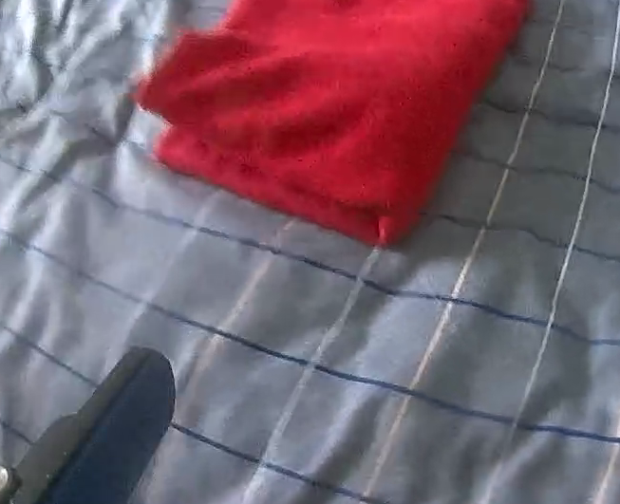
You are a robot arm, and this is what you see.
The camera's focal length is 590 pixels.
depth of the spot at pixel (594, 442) That's 22.2 centimetres.
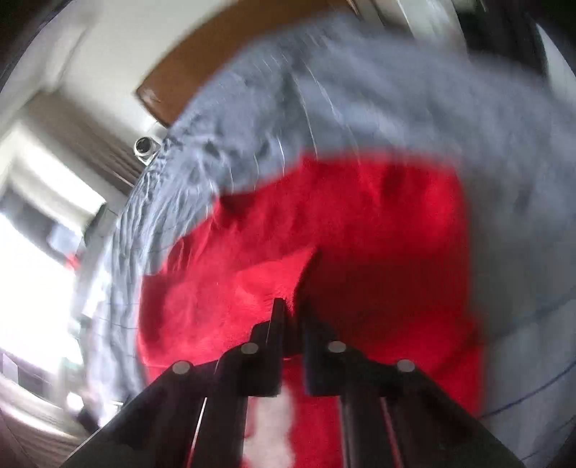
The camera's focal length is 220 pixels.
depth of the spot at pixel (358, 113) That's 25.4 centimetres.
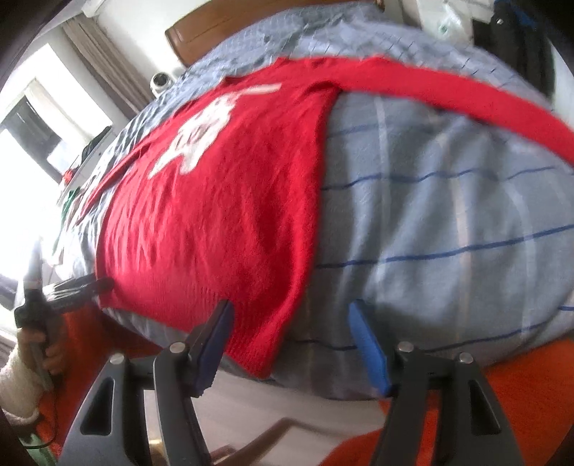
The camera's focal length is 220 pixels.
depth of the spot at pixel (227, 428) That's 52.9 centimetres.
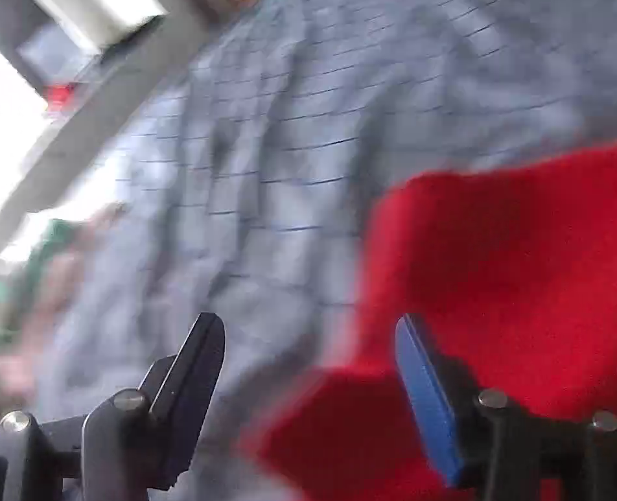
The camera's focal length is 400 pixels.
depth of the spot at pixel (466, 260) That's 21.0 centimetres.
